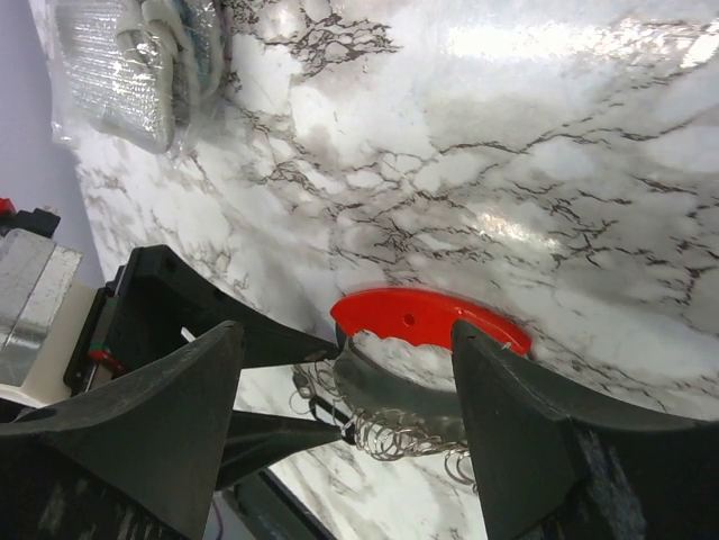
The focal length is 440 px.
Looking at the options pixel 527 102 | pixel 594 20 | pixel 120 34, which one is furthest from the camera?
pixel 120 34

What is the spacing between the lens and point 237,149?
0.290 meters

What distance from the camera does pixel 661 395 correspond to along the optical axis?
15.1 cm

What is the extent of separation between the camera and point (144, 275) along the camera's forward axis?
0.695ft

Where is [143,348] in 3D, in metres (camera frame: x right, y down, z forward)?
(-0.105, 0.036, 0.211)

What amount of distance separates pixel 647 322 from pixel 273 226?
0.215 meters

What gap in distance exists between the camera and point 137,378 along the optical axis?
95 mm

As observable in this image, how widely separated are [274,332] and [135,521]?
6.86 inches

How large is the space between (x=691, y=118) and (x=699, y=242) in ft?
0.117

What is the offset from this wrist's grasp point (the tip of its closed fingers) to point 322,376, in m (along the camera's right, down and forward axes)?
(-0.021, 0.052, 0.157)

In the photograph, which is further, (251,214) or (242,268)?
(242,268)

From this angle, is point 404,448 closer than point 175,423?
No

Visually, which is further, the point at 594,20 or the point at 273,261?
the point at 273,261

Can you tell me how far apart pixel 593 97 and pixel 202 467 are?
0.156 m

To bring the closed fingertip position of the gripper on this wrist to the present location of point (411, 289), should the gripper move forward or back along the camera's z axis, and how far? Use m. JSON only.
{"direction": "forward", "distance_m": 0.069}

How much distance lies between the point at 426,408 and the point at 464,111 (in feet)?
0.496

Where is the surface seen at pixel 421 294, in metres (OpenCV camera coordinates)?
(0.028, 0.010, 0.212)

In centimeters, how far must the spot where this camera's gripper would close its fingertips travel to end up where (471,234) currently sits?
7.2

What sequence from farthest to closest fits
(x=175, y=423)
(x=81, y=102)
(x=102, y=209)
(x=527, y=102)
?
(x=102, y=209)
(x=81, y=102)
(x=527, y=102)
(x=175, y=423)

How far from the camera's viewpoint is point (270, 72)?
0.794 ft

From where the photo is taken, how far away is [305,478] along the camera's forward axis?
0.384 metres

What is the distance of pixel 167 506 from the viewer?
0.092 meters

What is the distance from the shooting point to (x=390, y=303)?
8.88 inches

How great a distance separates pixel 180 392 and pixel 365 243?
5.76 inches

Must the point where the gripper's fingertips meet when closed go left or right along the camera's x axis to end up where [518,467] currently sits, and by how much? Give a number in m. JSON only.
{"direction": "right", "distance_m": 0.037}

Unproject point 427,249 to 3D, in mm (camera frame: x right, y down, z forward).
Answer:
(30, -11, 204)

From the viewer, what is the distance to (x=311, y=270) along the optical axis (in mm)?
274
